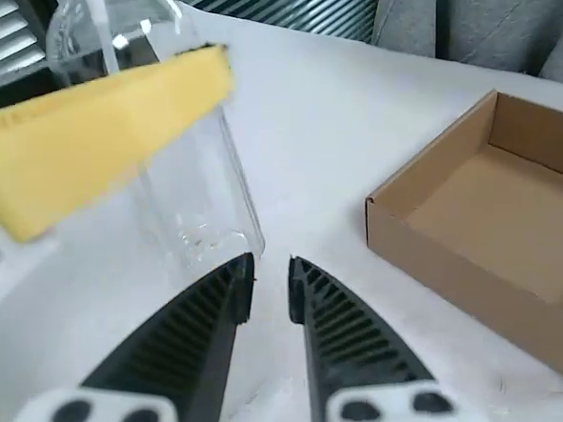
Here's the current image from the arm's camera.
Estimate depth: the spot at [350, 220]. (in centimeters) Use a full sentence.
The z-distance from the camera to the spot at [350, 220] is 35 cm.
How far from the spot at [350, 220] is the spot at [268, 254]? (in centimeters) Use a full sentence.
In the real scene, the spot at [268, 254] and the spot at [350, 220] are separated by 7 cm, point to point.
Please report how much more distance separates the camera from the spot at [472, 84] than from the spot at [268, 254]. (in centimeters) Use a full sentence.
The depth of the spot at [472, 84] exceeds that of the spot at [268, 254] by 14 cm.
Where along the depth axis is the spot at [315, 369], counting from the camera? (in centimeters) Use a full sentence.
The spot at [315, 369] lies at roughly 9 cm from the camera.
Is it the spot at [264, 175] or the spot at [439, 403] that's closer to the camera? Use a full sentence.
When the spot at [264, 175] and the spot at [439, 403] are compared by distance to the camera, the closer is the spot at [439, 403].
